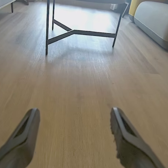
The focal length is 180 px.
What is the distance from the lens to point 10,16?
214.6cm

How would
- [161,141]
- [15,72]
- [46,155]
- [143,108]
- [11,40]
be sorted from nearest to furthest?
[46,155], [161,141], [143,108], [15,72], [11,40]

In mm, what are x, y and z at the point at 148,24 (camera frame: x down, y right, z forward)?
(-699, 758, 2130)

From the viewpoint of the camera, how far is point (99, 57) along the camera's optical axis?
1.49m

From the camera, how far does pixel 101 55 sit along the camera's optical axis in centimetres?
153.1

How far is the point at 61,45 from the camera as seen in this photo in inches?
62.93

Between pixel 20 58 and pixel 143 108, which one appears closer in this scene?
pixel 143 108

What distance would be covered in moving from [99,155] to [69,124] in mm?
200

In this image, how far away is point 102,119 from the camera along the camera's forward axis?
2.826 feet

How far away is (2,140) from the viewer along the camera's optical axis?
27.19 inches

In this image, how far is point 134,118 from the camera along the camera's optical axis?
2.948 feet

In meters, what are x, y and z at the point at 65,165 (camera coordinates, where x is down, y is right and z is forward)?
(0.298, -0.070, 0.632)

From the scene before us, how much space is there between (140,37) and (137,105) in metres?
1.37

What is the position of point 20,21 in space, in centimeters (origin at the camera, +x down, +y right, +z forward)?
(-72.4, -73.5, 205.0)

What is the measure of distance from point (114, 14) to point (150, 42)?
1247 millimetres

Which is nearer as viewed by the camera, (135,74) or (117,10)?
(135,74)

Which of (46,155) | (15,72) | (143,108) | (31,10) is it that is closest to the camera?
(46,155)

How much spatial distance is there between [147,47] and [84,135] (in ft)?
4.64

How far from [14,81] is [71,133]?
0.51m

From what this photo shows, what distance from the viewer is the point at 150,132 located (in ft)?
2.72

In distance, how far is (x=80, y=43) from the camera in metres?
1.69

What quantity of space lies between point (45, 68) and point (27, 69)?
0.12 m

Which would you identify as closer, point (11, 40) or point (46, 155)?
point (46, 155)
